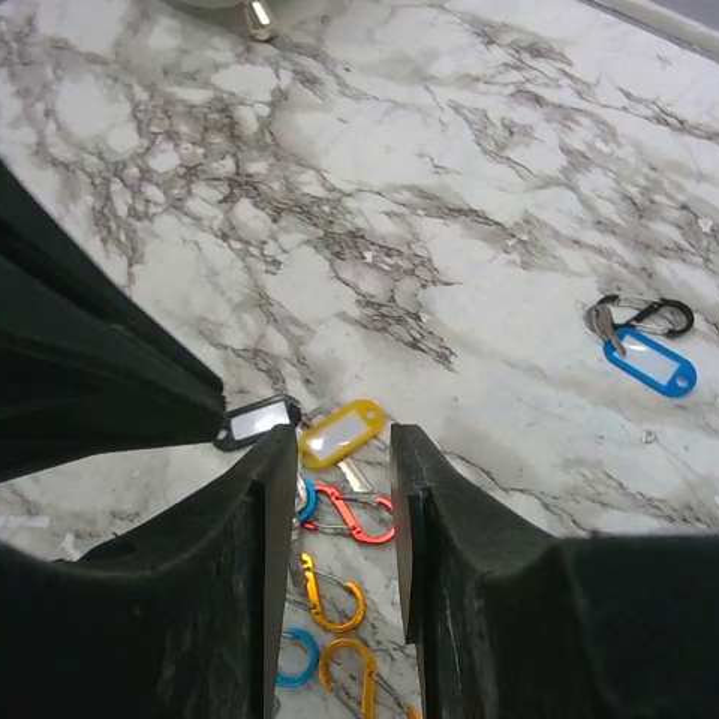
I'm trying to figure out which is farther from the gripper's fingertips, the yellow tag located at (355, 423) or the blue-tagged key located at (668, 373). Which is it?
the blue-tagged key
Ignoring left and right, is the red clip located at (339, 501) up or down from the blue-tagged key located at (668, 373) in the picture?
down
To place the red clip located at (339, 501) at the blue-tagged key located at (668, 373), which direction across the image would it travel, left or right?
right
